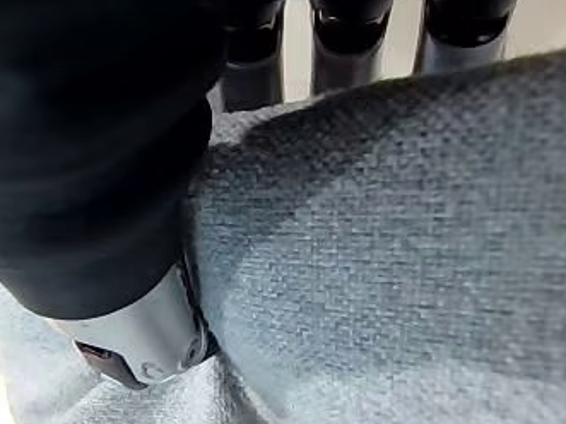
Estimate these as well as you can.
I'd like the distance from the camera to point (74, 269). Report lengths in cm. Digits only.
6.8

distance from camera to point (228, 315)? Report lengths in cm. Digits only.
7.7

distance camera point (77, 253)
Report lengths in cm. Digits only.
6.5

